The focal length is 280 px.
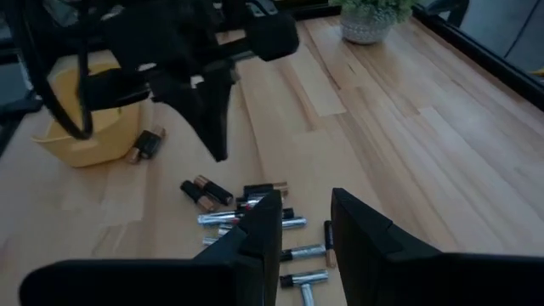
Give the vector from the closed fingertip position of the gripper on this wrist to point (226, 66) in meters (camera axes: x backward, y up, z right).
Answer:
(-0.118, 0.090, -0.050)

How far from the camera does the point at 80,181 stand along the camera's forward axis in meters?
0.329

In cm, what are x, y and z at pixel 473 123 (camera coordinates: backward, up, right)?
(-36.2, 4.1, 26.2)

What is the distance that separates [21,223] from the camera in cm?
29.4

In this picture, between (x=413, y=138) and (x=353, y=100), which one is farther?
(x=353, y=100)

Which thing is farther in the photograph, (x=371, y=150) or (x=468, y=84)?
(x=468, y=84)

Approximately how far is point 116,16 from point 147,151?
0.207 meters

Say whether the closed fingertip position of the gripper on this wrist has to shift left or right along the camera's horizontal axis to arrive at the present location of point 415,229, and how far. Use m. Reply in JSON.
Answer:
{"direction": "right", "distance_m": 0.127}

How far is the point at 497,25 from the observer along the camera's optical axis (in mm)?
2230

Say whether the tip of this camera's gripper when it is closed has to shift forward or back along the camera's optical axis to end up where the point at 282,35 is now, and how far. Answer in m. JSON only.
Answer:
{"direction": "forward", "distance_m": 0.098}

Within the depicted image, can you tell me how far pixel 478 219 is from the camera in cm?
27.3

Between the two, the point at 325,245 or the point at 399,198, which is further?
the point at 399,198

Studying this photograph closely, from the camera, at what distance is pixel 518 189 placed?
0.294 meters

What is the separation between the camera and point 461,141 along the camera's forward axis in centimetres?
34.3

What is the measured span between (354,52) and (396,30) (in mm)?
126

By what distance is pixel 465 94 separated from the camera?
0.403 metres

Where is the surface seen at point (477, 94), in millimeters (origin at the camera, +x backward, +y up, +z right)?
(-402, 87, 296)

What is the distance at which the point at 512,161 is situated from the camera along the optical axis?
1.048 ft

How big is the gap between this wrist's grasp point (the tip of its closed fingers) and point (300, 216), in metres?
0.182

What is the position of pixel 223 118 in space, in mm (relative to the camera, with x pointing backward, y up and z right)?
(-246, 32, -46)

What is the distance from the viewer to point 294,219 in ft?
0.903

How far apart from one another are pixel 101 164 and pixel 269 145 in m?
0.211

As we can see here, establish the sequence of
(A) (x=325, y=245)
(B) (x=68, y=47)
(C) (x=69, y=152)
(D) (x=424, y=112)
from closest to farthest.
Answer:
(A) (x=325, y=245)
(C) (x=69, y=152)
(D) (x=424, y=112)
(B) (x=68, y=47)

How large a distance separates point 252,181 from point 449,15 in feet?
1.775

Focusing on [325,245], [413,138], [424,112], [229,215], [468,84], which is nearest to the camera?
[325,245]

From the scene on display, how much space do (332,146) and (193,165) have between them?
0.173 m

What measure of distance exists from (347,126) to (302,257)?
0.189 m
